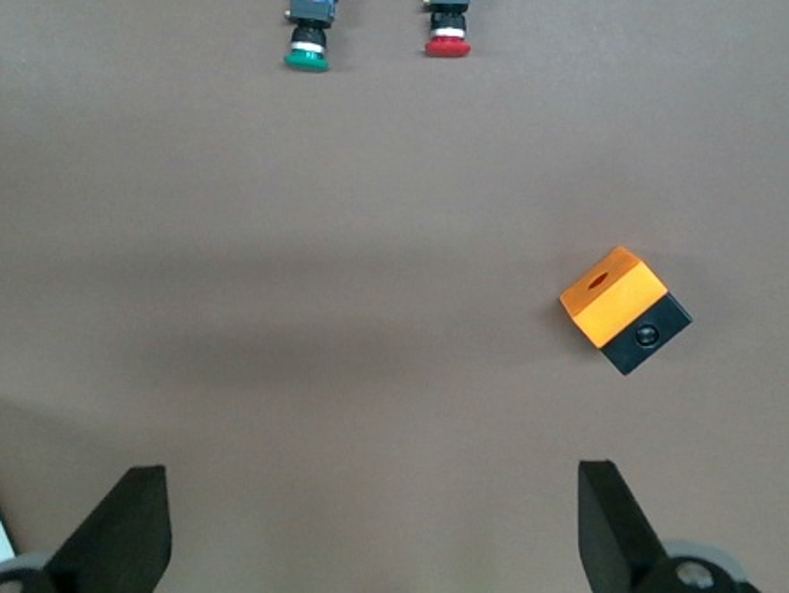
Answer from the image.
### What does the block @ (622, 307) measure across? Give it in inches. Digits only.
2.8

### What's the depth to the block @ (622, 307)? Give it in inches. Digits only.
21.6

